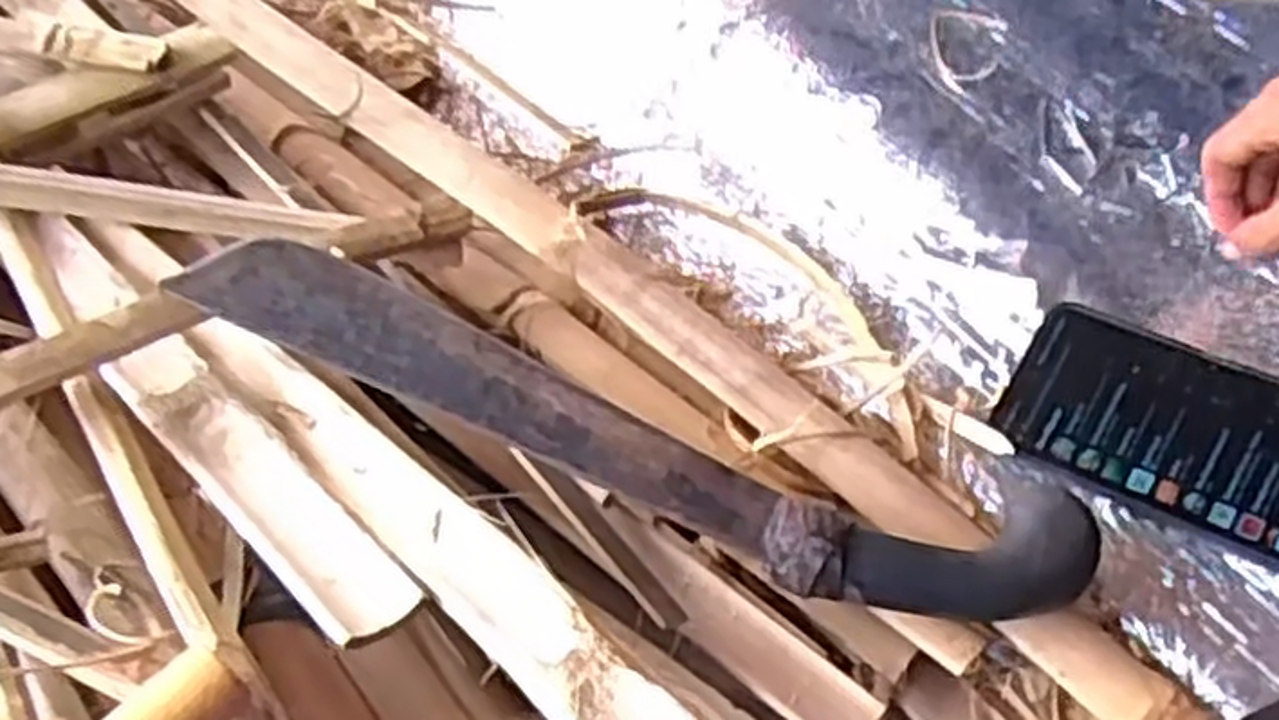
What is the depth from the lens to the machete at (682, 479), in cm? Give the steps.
Edges: (173, 292), (1093, 585)
Actual span parallel to the image plane: about 38.5 cm
Apparent span = sqrt((1093 - 173)^2 + (585 - 292)^2) = 966 px
Focal length: about 1240 px
Depth = focal length * actual span / apparent span = 1240 * 38.5 / 966 = 49.4 cm
